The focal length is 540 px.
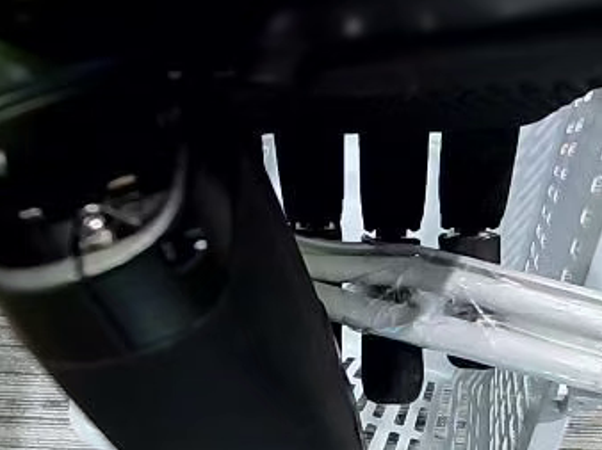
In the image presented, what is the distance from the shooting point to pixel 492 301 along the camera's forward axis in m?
0.096

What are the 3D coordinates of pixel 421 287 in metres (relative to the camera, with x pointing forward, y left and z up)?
(0.098, -0.022, -0.011)

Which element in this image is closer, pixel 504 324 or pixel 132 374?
pixel 132 374

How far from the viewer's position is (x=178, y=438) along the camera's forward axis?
6.3 centimetres

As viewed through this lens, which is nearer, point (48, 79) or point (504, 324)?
point (48, 79)

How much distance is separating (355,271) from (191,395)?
0.046m

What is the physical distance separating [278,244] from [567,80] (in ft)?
0.121

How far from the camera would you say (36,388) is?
57.1cm

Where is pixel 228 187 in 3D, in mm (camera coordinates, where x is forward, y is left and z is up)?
(58, 7, 4)

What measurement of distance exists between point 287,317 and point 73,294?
0.024m

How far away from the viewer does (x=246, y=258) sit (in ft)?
0.195

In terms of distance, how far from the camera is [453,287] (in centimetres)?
9.7

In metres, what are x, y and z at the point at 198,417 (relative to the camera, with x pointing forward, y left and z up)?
(0.062, 0.012, -0.023)

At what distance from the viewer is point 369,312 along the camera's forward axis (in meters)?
0.099

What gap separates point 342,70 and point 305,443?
4.9cm

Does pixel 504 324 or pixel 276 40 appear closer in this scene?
pixel 276 40

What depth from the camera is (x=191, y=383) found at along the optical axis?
6.0cm

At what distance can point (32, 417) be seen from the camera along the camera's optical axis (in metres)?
0.561

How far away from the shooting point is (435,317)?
0.098 m

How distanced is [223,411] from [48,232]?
0.091 feet

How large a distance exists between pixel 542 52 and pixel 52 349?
0.057 m
